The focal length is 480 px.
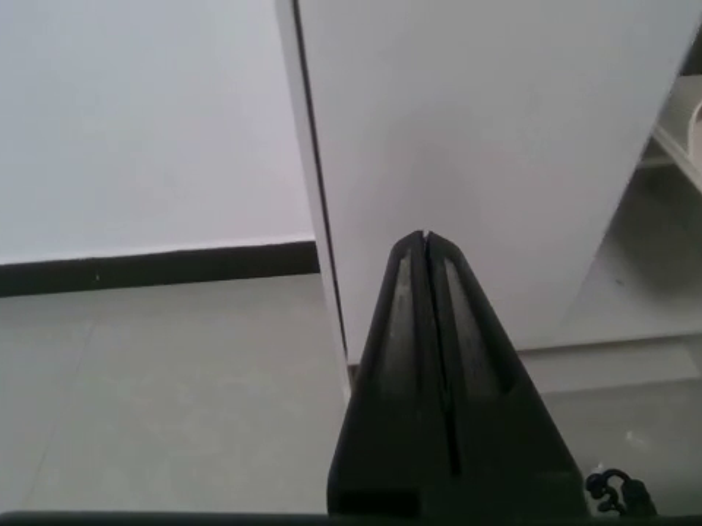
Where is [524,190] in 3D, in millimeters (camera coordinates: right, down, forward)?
(115, -48, 309)

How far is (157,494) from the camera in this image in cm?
50.9

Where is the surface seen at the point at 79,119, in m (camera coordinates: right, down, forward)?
(-0.277, -0.147, 0.504)

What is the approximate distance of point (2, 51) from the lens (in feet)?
1.505

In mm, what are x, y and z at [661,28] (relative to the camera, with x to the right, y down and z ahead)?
(160, -122, 234)

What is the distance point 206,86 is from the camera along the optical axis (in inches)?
19.00

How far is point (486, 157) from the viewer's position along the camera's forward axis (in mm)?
288

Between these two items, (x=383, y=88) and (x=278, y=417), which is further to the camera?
(x=278, y=417)

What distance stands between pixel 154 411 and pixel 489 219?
1.483 feet

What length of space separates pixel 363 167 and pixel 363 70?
0.060 m

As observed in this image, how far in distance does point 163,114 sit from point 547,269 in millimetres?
405

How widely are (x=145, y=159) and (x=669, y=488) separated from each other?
676 mm

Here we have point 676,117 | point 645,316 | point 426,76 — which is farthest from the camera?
point 645,316

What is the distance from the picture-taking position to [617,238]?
1.751 ft

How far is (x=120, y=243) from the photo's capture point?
61.3 centimetres

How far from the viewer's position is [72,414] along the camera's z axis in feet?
1.874

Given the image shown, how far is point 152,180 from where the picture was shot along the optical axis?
555mm

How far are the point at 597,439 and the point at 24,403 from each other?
2.209 ft

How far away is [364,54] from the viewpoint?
239 mm

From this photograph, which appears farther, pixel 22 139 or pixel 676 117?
pixel 22 139

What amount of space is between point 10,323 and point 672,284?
81.4 centimetres

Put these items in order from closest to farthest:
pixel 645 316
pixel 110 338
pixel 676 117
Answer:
pixel 676 117 < pixel 645 316 < pixel 110 338

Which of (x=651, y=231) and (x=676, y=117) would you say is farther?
(x=651, y=231)
